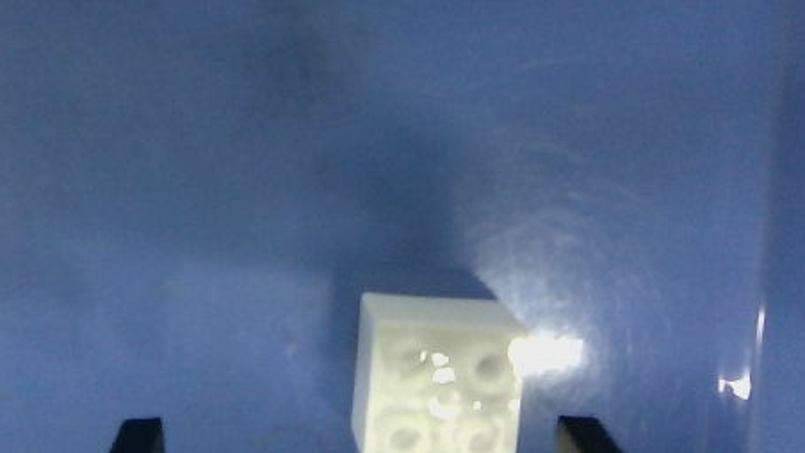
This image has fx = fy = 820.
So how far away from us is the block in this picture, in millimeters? 176
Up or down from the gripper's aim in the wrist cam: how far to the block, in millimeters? up by 4
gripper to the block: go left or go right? right
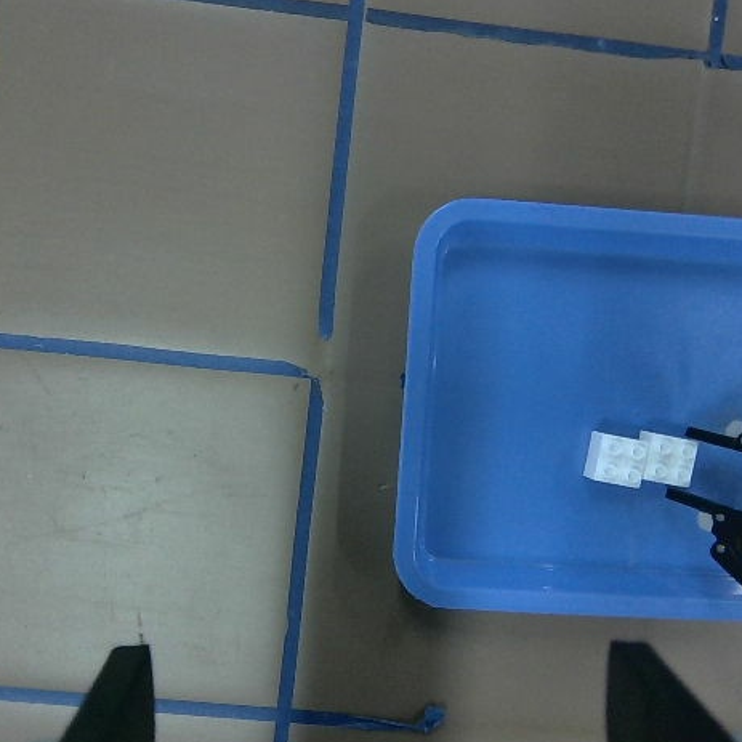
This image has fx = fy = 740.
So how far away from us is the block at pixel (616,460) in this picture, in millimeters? 495
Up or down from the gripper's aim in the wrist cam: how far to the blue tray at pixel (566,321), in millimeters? up by 63
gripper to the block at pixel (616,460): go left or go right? right
